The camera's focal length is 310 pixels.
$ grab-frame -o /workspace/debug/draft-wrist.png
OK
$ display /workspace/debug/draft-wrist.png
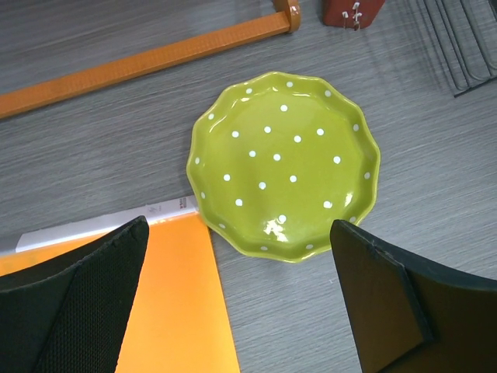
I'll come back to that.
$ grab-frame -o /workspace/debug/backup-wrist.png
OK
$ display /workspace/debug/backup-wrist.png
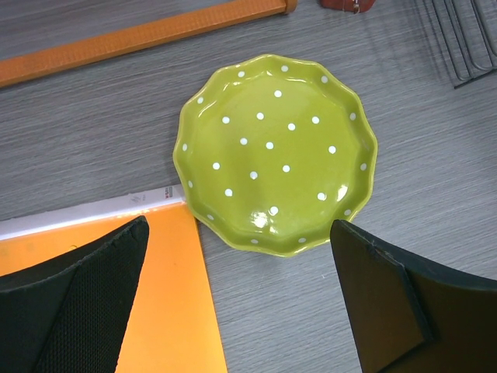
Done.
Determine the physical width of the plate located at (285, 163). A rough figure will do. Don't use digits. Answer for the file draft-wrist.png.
nineteen centimetres
